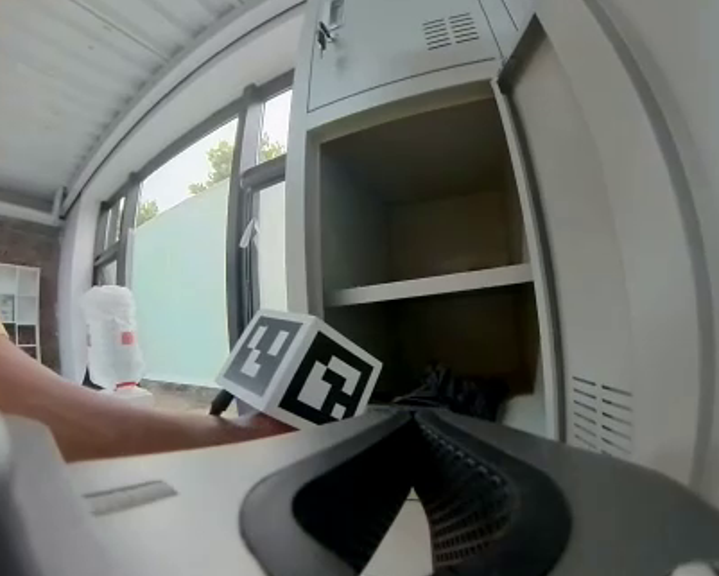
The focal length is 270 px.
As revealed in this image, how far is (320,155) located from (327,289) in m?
0.180

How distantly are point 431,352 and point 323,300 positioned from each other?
402 millimetres

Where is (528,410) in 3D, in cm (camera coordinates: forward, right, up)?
(33.9, 24.7, -19.0)

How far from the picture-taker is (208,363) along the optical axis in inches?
58.76

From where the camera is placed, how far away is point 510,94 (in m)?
0.212

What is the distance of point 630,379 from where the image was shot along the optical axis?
4.60 inches

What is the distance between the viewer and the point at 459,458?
0.237 ft

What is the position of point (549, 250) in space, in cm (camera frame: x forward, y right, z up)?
(20.0, 16.6, 3.3)

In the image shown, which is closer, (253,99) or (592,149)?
(592,149)

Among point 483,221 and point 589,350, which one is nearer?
point 589,350

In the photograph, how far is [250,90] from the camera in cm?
143.1

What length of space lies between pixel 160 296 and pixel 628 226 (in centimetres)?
230.9

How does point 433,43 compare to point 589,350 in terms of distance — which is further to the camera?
point 433,43

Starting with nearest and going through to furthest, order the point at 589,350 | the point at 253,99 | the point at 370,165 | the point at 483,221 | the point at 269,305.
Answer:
the point at 589,350, the point at 370,165, the point at 483,221, the point at 269,305, the point at 253,99

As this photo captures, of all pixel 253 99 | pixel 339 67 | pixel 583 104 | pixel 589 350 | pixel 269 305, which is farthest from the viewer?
pixel 253 99

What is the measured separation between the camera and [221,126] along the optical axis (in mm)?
1633

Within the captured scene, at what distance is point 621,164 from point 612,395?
0.518 ft

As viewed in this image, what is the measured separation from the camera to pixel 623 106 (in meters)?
0.087

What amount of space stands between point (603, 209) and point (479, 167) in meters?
0.374

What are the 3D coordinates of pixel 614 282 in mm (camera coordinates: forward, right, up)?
(129, 165, 2)

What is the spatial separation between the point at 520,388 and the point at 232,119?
2.076 meters

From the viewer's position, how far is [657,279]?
0.088m

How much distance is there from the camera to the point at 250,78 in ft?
4.559
